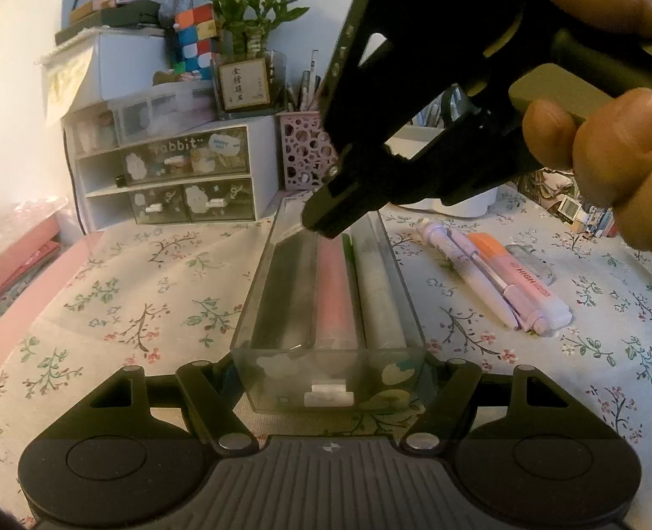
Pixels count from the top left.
The range from the camera to the desk organiser at (170, 174) is 0.273 metres.
In this image, the depth of the floral tablecloth at (119, 293) is roughly 0.202 metres.
Along the camera's viewing axis, the orange-capped highlighter at (519, 280) is 0.189 metres out.
Depth-wise, the lilac pen at (459, 268) exceeds the pink marker at (336, 293) by 0.083 metres.
The surface at (245, 327) has a depth from the camera of 0.113 metres.
